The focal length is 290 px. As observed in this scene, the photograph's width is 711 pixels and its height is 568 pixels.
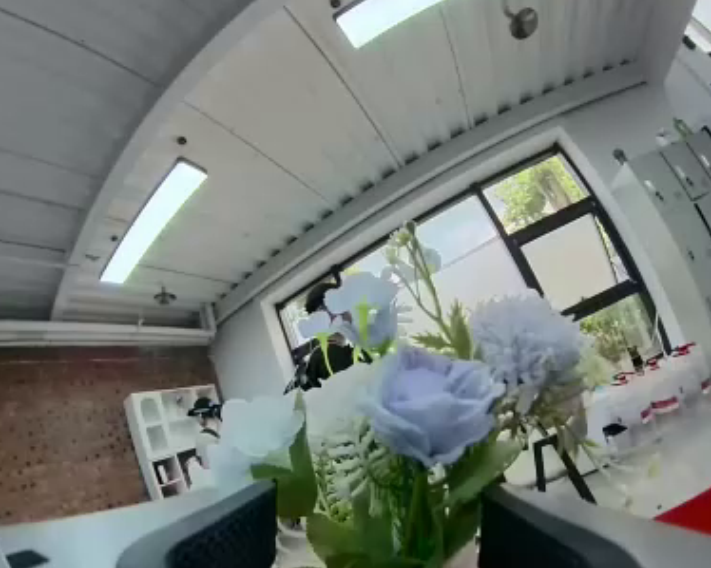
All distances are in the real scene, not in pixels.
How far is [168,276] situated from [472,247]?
3.043 meters

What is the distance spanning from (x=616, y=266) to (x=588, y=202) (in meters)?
0.642

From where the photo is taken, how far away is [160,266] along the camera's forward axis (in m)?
2.562

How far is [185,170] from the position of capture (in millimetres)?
1499

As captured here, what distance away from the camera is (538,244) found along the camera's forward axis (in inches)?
94.56

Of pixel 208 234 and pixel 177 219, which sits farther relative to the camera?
pixel 208 234

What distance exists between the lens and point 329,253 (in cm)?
305.2

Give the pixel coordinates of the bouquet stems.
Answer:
(428, 409)

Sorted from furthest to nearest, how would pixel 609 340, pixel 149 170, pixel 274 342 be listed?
pixel 274 342, pixel 609 340, pixel 149 170

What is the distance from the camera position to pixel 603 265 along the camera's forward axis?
211.2 cm

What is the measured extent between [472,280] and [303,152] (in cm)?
184.8

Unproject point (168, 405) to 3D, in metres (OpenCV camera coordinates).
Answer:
(-1.993, 1.181, 2.559)

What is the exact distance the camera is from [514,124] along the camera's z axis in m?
2.268

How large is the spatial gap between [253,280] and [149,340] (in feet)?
4.610

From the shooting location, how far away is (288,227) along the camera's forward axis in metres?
2.893

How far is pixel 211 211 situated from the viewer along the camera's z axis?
230.7cm

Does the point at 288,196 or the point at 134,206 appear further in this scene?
the point at 288,196

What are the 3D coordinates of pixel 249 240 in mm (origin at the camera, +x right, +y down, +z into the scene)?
(-1042, -452, 2847)
